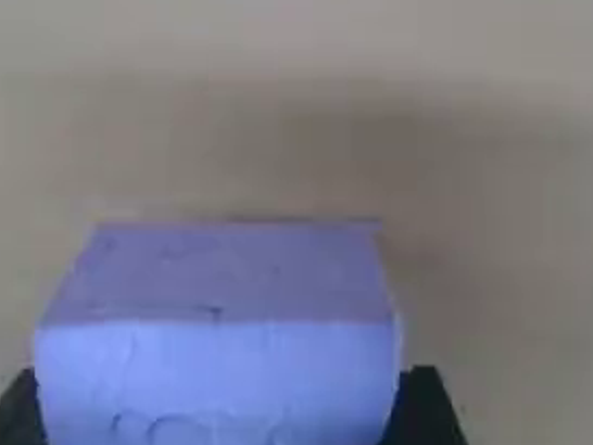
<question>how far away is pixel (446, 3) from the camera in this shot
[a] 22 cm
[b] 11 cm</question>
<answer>[a]</answer>
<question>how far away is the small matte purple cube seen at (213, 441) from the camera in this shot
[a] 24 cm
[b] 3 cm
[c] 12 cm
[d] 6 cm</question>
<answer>[c]</answer>
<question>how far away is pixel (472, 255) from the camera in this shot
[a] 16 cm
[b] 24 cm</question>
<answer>[b]</answer>
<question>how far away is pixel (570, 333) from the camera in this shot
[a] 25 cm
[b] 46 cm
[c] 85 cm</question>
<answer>[a]</answer>
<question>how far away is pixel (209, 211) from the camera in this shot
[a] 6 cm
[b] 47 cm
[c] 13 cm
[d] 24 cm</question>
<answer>[d]</answer>
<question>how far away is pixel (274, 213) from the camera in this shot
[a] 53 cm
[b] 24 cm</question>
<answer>[b]</answer>
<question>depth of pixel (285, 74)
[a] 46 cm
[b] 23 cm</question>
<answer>[b]</answer>
